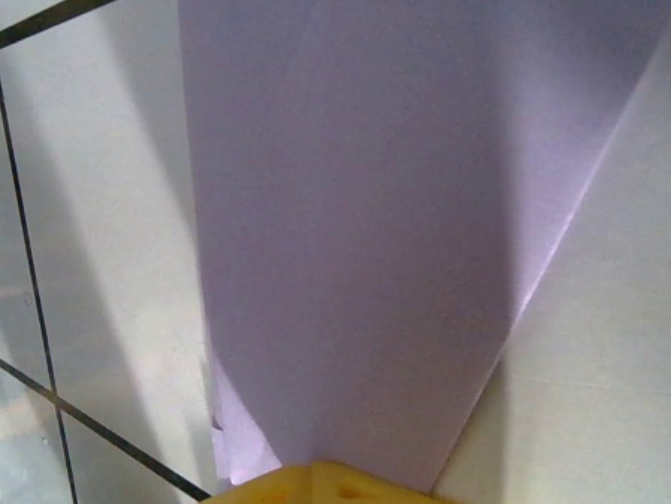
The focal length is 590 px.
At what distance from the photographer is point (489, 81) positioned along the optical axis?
0.062 m

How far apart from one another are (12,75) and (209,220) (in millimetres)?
83

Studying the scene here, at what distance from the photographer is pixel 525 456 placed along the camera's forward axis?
68 millimetres

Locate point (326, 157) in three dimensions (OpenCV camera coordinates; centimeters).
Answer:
(-0.1, -1.2, 7.8)

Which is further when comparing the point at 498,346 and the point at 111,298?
the point at 111,298

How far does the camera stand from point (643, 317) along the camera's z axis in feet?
0.185

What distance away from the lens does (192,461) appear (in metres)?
0.120

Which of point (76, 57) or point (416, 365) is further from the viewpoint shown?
point (76, 57)

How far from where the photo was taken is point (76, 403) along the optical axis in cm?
15.8

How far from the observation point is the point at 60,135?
13.1 cm

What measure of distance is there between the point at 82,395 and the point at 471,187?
0.426 feet

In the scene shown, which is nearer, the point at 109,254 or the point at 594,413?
the point at 594,413

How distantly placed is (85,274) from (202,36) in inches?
2.83

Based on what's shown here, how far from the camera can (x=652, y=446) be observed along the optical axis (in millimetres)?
58

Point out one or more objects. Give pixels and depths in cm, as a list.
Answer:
- paper (389, 181): 7.2 cm

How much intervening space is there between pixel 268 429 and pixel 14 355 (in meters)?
0.131

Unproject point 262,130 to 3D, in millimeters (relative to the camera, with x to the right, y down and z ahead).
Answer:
(-11, -17, 85)

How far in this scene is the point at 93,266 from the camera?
134 millimetres
